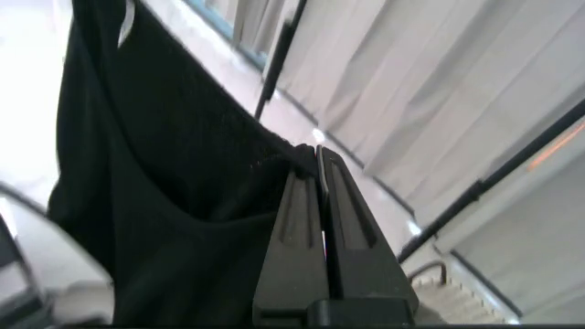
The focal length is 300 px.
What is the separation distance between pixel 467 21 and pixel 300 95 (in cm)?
103.8

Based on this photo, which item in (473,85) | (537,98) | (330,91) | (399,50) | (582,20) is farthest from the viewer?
(330,91)

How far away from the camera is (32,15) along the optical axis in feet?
5.423

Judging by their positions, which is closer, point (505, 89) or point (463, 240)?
point (505, 89)

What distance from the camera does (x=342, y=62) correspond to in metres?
1.678

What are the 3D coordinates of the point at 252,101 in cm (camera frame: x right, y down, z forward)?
(-23.1, -39.0, 185.6)

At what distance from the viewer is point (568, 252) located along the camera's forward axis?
120.4 centimetres

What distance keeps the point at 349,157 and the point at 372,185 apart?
218 mm

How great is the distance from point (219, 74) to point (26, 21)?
106.0 centimetres

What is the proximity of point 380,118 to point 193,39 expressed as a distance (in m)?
1.457

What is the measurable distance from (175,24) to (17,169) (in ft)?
5.180

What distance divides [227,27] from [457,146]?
1.848 meters

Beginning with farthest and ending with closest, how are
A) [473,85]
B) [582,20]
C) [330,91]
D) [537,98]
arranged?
[330,91]
[473,85]
[537,98]
[582,20]

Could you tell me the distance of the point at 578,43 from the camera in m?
1.025

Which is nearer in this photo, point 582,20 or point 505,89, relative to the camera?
point 582,20

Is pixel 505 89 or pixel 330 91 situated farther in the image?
pixel 330 91

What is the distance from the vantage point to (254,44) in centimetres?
211.0

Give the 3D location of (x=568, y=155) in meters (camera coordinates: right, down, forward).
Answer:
(1.032, -0.030, 1.077)

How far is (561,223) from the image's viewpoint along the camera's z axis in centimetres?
118.9

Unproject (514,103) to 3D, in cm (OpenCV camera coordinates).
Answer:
(92.9, -25.0, 120.6)

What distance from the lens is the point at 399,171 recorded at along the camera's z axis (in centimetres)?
165.2

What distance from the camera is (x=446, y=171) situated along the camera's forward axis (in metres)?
1.483

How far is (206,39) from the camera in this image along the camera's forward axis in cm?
221.4
